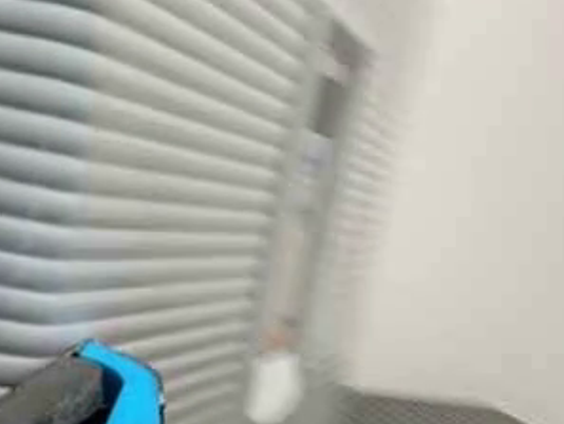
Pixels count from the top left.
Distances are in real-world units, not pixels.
[INFO] distance between point (392,320) and point (76,19): 714 mm
[INFO] distance between point (557,213) and point (563,65): 144 mm
[INFO] distance between point (435,409) and point (477,38): 347 mm
